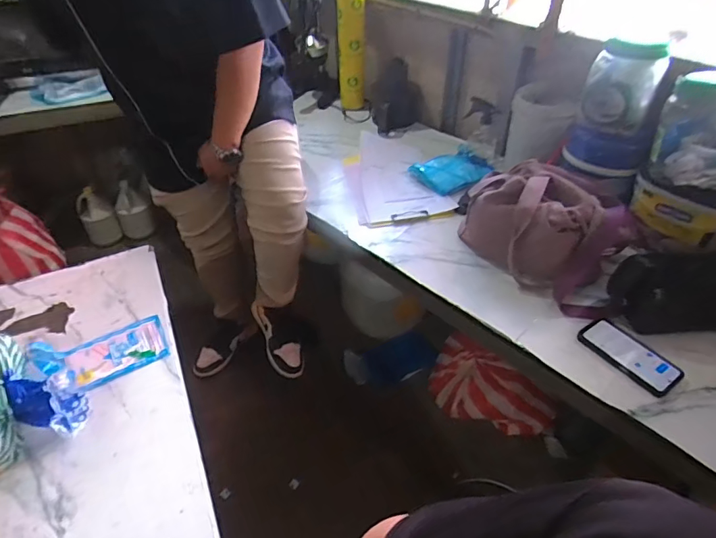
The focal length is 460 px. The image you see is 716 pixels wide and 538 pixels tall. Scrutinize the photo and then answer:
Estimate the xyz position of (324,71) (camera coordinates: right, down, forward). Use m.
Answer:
(-0.122, -0.718, 1.695)

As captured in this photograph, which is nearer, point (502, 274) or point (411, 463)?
point (502, 274)

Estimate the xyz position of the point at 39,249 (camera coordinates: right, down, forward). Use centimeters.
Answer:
(-132.2, -8.0, 192.9)

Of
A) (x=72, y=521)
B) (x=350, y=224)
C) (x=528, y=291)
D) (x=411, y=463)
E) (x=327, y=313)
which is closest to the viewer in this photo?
(x=72, y=521)

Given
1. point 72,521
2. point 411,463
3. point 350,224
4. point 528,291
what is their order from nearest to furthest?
1. point 72,521
2. point 528,291
3. point 350,224
4. point 411,463

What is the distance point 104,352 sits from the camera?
860mm

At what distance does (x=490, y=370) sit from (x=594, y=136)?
2.431 ft

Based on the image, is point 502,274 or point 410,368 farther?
point 410,368

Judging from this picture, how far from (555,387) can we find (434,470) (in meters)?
0.74

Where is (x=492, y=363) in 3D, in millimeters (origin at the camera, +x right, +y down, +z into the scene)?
(416, 295, 1443)

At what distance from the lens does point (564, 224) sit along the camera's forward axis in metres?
0.92

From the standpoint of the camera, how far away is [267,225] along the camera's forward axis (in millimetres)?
1203

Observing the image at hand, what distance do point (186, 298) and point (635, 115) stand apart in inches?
77.44

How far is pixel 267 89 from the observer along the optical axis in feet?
3.82

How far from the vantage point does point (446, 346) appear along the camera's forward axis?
152.8 centimetres

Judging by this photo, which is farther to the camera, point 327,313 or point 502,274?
point 327,313

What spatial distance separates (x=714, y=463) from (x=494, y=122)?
3.517ft

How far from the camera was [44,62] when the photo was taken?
1.91m

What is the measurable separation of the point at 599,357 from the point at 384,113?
3.676ft

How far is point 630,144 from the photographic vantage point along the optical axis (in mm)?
1007

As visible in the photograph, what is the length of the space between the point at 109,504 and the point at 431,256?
784mm

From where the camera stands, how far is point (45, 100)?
1775 millimetres

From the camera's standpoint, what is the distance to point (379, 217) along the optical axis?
115.8cm
